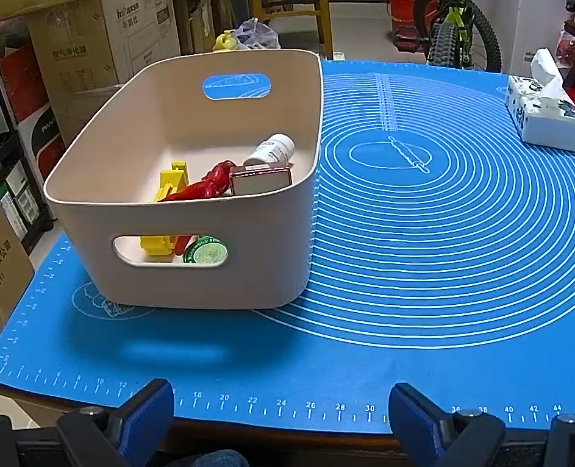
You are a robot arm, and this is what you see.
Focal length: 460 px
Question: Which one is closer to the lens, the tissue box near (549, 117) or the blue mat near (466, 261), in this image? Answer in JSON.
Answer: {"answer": "blue mat"}

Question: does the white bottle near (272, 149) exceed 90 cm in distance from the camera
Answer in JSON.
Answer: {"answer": false}

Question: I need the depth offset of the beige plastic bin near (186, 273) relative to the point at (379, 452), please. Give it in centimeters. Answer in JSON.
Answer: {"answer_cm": 4.5}

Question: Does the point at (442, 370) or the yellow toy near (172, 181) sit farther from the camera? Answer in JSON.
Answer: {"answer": "yellow toy near (172, 181)"}

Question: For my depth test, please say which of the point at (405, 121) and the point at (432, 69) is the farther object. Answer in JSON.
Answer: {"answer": "point at (432, 69)"}

